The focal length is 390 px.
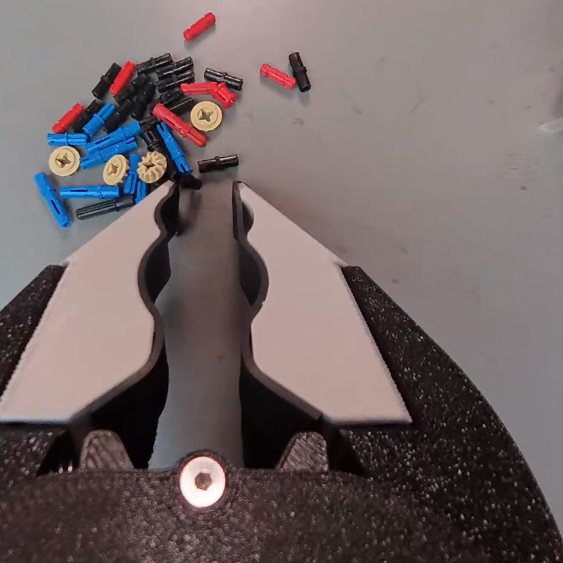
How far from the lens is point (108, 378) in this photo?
6.8cm

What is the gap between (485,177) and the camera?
166mm

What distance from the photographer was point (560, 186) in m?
0.169

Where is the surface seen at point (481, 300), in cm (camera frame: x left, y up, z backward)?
(-7.1, -0.5, -16.3)

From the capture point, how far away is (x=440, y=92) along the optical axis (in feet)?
0.543

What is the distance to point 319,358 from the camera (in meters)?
0.078

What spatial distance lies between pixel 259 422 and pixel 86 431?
0.033m

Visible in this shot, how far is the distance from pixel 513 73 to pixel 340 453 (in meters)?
0.173

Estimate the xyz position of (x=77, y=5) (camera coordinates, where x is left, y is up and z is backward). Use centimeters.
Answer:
(9.0, 12.3, -14.6)

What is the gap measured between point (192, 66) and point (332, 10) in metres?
0.066

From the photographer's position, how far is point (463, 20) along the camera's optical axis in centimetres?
16.8

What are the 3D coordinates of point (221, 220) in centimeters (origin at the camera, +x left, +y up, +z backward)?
(2.5, 2.5, -15.1)

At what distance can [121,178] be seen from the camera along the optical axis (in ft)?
0.463

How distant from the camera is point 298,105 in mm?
158

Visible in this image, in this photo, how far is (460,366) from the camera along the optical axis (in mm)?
161
